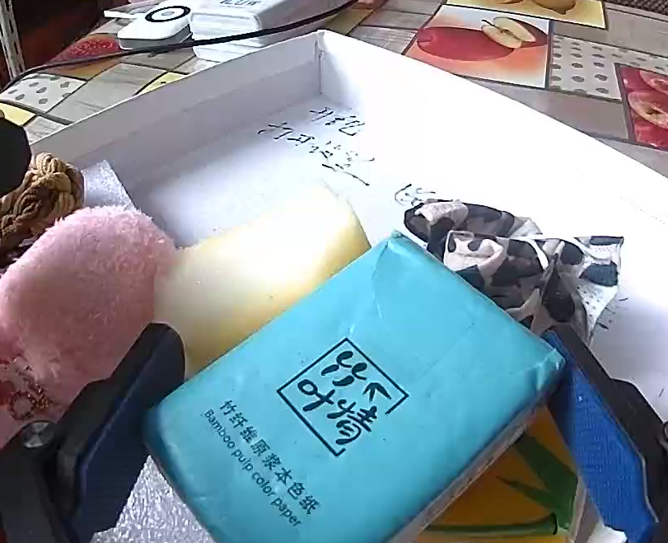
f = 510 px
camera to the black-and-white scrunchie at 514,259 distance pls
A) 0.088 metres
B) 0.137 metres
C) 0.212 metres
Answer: B
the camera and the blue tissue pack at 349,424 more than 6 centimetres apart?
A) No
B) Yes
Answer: B
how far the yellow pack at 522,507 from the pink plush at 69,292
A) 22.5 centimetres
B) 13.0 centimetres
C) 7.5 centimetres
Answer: B
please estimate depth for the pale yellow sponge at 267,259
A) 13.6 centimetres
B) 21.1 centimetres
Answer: A
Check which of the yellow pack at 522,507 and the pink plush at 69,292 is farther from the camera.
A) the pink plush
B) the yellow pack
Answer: A
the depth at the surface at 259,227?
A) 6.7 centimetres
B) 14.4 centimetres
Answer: B
